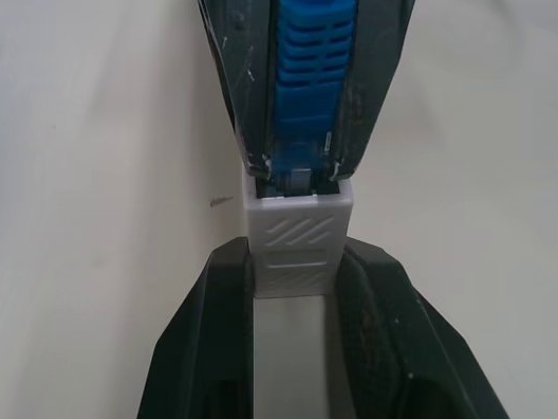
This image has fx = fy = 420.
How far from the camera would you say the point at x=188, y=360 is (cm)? Around 6.2 centimeters.
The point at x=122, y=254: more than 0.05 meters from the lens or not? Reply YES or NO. YES.
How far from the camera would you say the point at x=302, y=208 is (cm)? Around 7.6 centimeters.
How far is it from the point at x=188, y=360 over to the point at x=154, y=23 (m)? Around 0.163 meters.
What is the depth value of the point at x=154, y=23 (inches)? Around 7.1 inches.
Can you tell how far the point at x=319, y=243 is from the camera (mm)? Around 83 millimeters.
